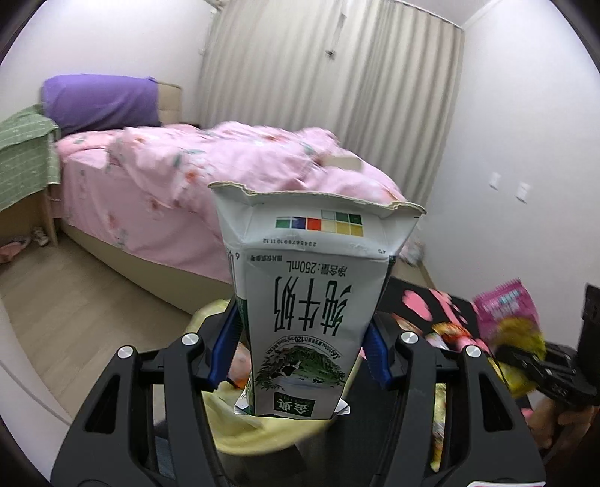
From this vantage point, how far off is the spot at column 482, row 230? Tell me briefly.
Roughly 1.08 m from the viewpoint.
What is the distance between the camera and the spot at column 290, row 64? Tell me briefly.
Maybe 1.86 m.
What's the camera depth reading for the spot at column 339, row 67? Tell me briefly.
Maybe 1.78 m.
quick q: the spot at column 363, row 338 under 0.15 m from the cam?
Yes
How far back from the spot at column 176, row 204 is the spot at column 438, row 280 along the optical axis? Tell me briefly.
Looks like 0.95 m.
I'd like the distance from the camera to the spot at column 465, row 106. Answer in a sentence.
I'd estimate 1.40 m.
